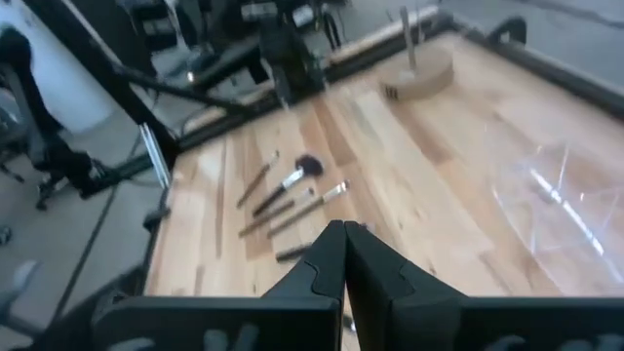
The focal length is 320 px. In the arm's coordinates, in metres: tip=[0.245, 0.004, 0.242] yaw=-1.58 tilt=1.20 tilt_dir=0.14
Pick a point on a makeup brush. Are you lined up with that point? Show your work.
Makeup brush: pixel (308, 166)
Where the gripper would land if it went straight down: below the picture
Gap right in the picture ≈ -0.113 m
Gap up in the picture ≈ 0.349 m
Picture right, in the arm's axes = (cos(yaw), sin(yaw)) = (cos(-1.58), sin(-1.58)) = (-0.009, -1.000)
Picture up, in the arm's axes = (-sin(yaw), cos(yaw)) = (1.000, -0.009)
Move = gap right × picture right + gap up × picture up = -0.113 × (-0.009, -1.000) + 0.349 × (1.000, -0.009) = (0.350, 0.110) m
Goal = tip + move = (0.245, 0.004) + (0.350, 0.110) = (0.595, 0.114) m
Length of the move = √(0.350² + 0.110²) = 0.367 m
Lined up (within 0.02 m)? 0.367 ≥ 0.02, so no
